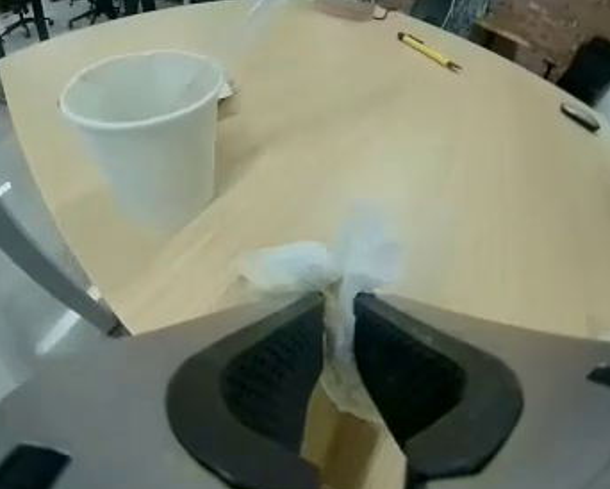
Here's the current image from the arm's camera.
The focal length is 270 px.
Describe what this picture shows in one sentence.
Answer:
A black-fingered gripper holds a crumpled, whitish piece of thin material over a light wooden table, with a white container and a few small items on the tabletop.
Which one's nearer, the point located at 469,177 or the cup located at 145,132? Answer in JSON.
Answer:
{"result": "cup"}
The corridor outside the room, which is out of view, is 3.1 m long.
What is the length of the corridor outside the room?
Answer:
3.1 m
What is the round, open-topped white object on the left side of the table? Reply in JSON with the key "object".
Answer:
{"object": "cup"}
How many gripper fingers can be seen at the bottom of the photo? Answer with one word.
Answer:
Two
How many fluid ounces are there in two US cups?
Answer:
Two US cups hold 16 US fluid ounces.
